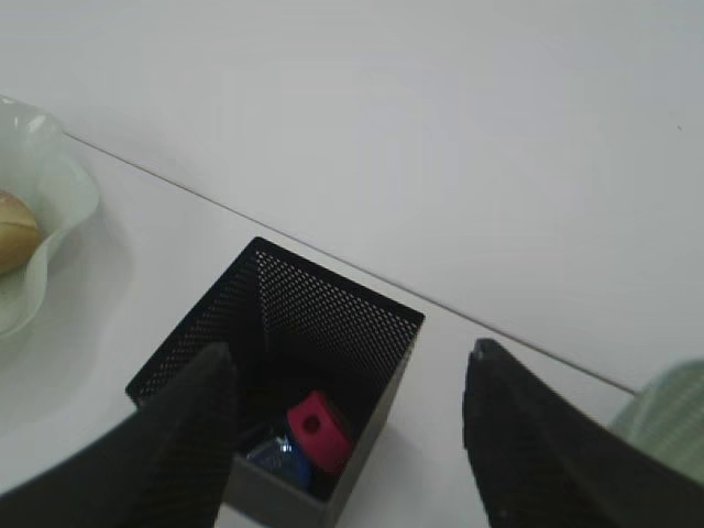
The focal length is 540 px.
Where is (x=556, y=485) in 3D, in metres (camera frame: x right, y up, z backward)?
(0.027, -0.033, -0.073)

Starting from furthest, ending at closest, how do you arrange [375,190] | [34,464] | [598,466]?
[375,190], [34,464], [598,466]

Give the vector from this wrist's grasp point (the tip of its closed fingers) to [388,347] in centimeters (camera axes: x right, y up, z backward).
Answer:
(1.5, -1.4, -8.7)

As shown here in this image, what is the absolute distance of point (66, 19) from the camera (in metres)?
0.47

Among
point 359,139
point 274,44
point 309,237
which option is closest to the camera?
point 309,237

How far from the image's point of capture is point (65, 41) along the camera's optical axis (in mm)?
449

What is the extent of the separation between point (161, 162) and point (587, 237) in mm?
289

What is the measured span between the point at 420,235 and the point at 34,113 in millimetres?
239

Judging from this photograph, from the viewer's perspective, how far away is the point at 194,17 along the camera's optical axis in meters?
0.49

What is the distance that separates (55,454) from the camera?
24.9 centimetres

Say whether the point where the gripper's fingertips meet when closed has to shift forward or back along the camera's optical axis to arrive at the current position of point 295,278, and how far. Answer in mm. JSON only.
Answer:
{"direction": "forward", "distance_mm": 81}

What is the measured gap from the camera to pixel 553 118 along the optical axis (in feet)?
1.42

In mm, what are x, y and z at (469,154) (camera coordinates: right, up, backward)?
(85, 66, -397)

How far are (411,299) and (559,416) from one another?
0.23m

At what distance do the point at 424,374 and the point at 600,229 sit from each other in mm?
166

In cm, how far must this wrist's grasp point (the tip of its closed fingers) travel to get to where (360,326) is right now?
8.6

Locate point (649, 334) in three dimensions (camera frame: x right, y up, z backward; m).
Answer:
(0.169, -0.052, -0.311)

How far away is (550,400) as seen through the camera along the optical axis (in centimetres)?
9.0

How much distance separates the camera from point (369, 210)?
1.164 ft

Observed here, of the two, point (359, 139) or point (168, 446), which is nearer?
point (168, 446)

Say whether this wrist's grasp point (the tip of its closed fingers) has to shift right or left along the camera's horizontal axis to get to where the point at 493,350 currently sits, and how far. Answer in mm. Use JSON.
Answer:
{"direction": "right", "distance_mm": 30}

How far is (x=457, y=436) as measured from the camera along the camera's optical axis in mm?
267

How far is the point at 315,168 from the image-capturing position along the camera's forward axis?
0.38 metres

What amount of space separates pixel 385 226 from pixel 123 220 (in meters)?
0.16

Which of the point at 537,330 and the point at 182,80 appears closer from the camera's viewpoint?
the point at 537,330

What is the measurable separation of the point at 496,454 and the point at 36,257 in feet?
0.76

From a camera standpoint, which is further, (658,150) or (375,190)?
(658,150)
